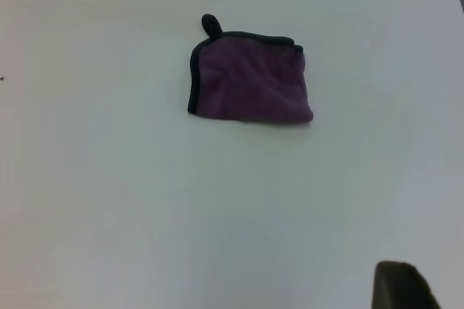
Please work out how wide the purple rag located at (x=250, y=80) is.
Maybe 12.1 cm.

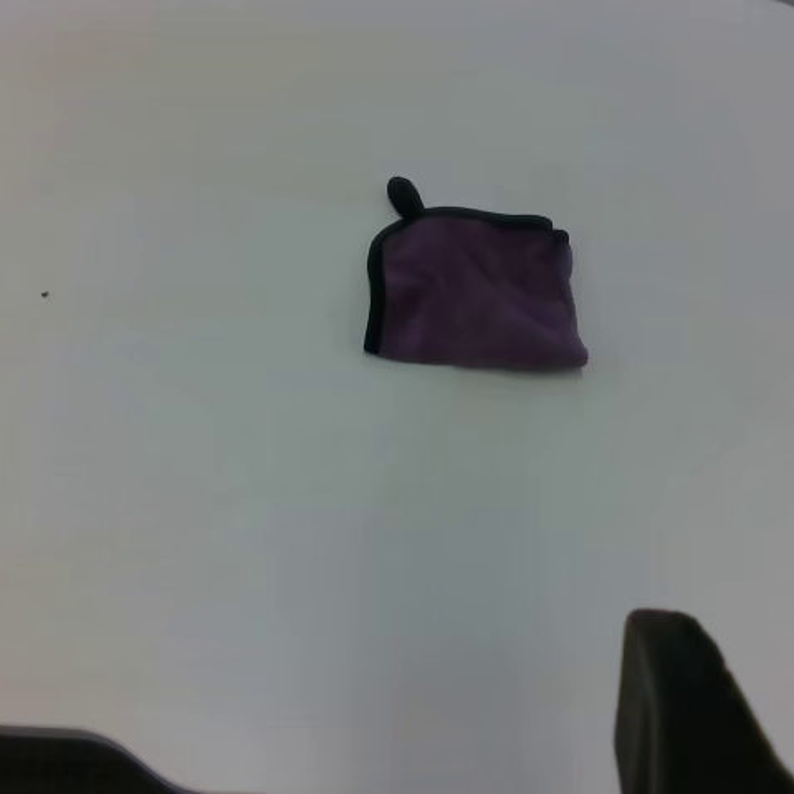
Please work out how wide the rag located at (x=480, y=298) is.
Maybe 12.0 cm.

